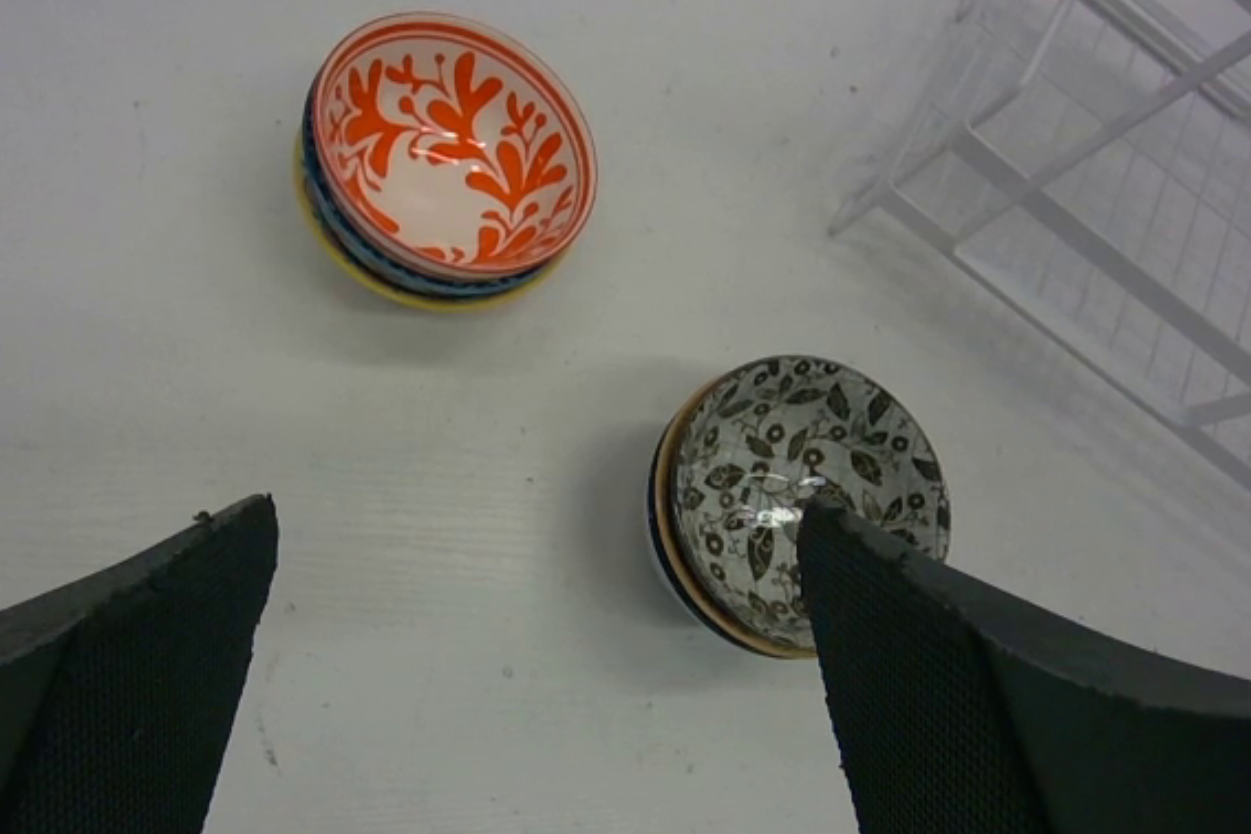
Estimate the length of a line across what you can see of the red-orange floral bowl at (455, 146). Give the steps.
Physical size ≈ 11.6 cm
Opposite edges: (344, 39), (558, 252)
Size in pixels = √((558 − 344)² + (252 − 39)²) = 302 px
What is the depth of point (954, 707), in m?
0.088
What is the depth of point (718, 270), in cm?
45.4
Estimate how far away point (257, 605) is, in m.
0.144
